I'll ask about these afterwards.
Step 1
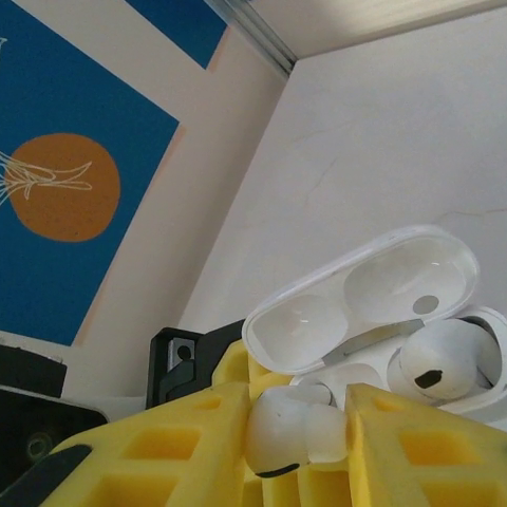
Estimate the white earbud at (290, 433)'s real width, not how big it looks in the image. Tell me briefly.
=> Roughly 20 mm.
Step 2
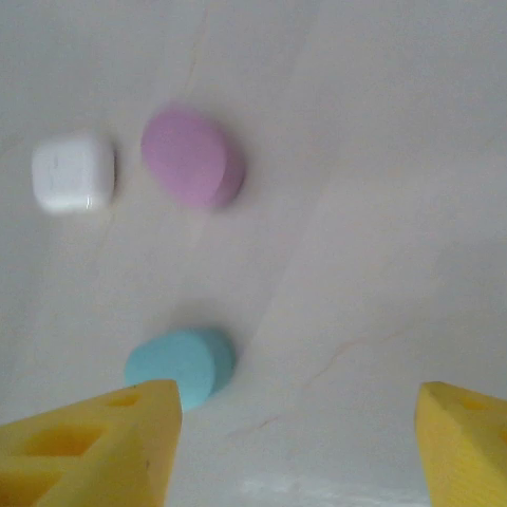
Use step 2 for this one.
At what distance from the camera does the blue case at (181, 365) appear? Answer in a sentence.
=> The camera is 213 mm from the blue case at (181, 365).
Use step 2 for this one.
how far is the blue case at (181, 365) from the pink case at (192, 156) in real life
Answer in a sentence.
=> The distance is about 107 mm.
